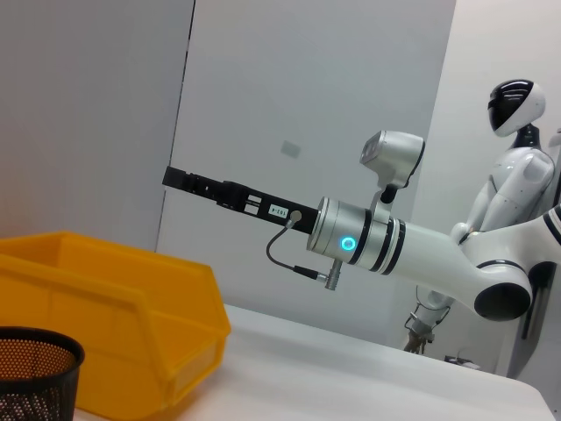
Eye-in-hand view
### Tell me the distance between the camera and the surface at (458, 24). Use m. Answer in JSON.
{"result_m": 2.343}

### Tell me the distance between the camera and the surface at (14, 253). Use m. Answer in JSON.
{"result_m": 0.533}

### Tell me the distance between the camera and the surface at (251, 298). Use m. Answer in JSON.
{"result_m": 0.884}

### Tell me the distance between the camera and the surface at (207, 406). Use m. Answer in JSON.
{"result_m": 0.521}

